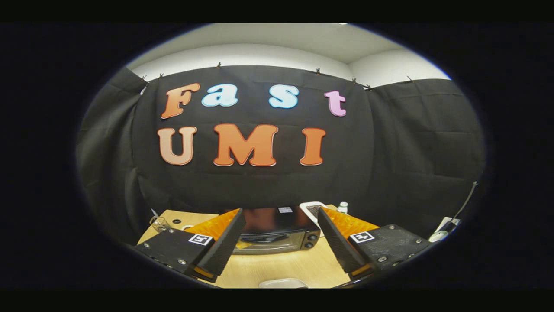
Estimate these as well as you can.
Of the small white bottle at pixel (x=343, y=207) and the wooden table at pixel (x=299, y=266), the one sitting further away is the small white bottle.
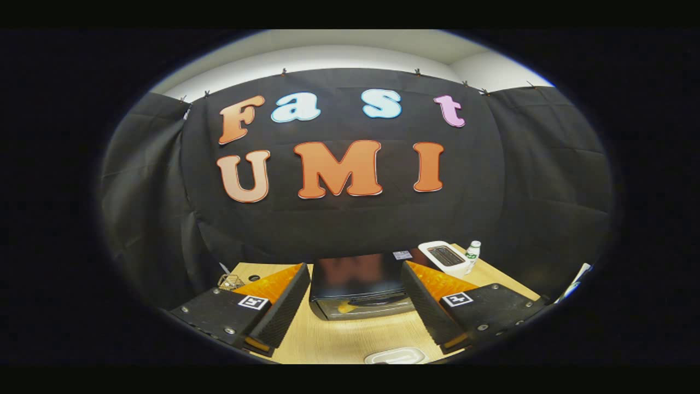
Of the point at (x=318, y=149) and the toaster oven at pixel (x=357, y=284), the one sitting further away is the point at (x=318, y=149).
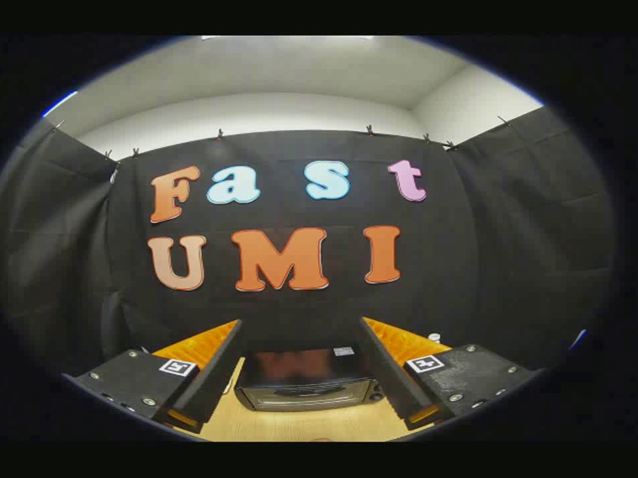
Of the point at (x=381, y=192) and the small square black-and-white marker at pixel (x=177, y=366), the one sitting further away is the point at (x=381, y=192).
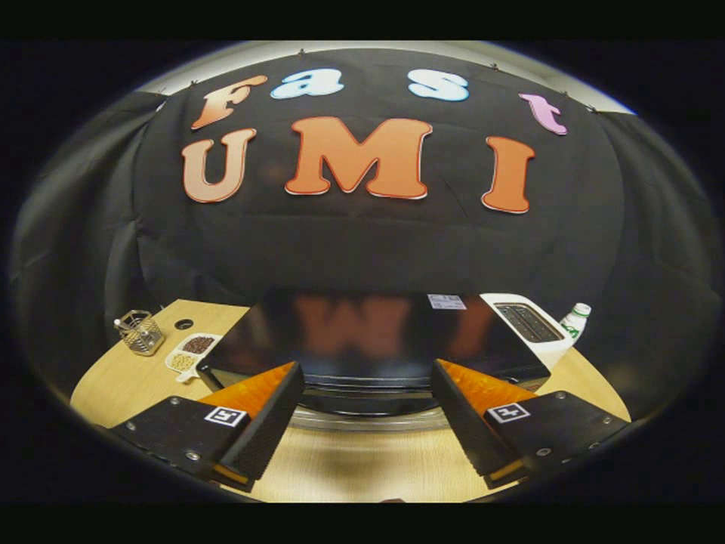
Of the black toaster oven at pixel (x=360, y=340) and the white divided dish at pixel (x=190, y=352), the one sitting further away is the white divided dish.
